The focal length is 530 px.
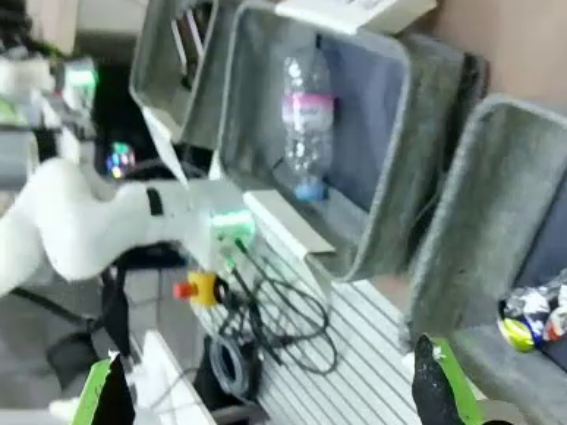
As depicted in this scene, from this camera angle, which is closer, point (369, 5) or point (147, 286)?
point (369, 5)

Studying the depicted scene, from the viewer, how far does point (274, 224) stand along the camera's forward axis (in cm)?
56.4

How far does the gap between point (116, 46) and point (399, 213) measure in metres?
1.80

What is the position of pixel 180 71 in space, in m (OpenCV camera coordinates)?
(-0.179, -0.251, 0.913)

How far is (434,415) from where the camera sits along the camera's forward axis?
12.4cm

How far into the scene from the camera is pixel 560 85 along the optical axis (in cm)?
38.3

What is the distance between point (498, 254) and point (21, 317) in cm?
384.2

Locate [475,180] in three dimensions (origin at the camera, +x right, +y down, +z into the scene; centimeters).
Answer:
(14.1, -2.4, 37.7)

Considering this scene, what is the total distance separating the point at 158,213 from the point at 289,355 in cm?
34.6

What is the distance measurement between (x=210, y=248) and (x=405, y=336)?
25.41 inches

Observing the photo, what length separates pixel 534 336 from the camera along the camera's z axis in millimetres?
366

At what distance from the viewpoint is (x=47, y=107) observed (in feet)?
6.54

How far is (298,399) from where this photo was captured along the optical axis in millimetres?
939

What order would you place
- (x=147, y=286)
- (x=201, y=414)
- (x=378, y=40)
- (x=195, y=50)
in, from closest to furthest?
(x=378, y=40) < (x=195, y=50) < (x=201, y=414) < (x=147, y=286)

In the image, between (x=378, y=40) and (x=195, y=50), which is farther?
(x=195, y=50)

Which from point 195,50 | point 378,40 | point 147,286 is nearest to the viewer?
point 378,40

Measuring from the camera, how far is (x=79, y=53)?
5.980 ft

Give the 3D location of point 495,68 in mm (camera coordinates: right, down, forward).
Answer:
(187, -127, 434)

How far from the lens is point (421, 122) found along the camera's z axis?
41.3 centimetres

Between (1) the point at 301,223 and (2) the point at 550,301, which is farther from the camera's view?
(1) the point at 301,223

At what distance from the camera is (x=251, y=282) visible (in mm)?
1004

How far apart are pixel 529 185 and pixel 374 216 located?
0.13 m

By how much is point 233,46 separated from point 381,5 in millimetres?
217
